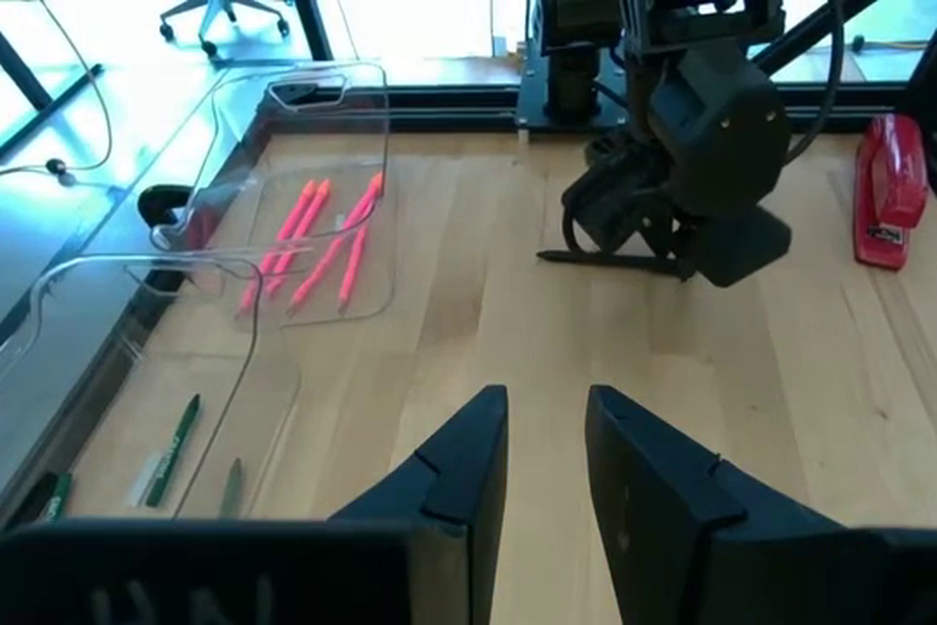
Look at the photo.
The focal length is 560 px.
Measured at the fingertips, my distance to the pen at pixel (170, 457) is 40.1 cm.
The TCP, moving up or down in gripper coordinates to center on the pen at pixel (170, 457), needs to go 18.1 cm down.
